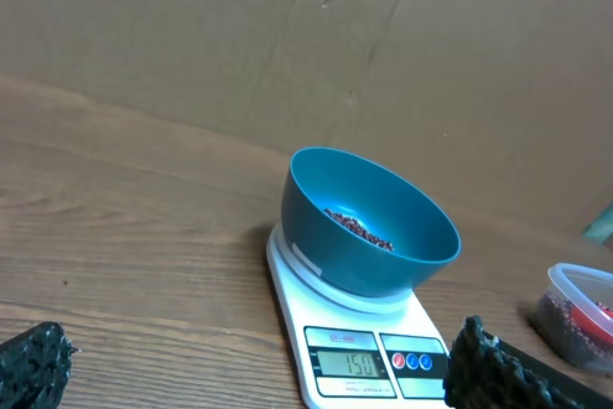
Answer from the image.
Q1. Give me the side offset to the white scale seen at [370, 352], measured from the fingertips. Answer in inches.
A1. Around 3.3 in to the right.

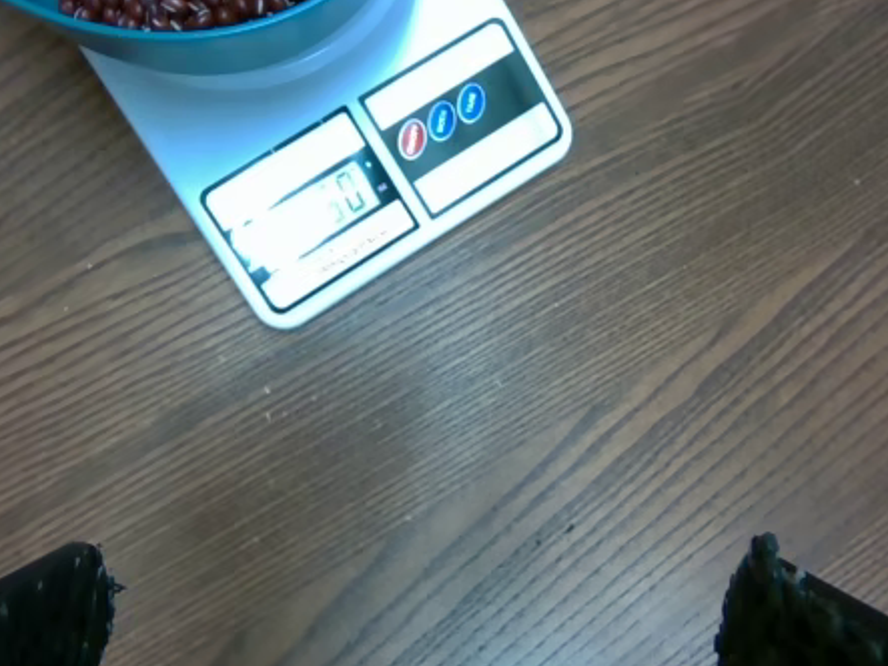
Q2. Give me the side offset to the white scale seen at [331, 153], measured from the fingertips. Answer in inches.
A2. Around 1.5 in to the left.

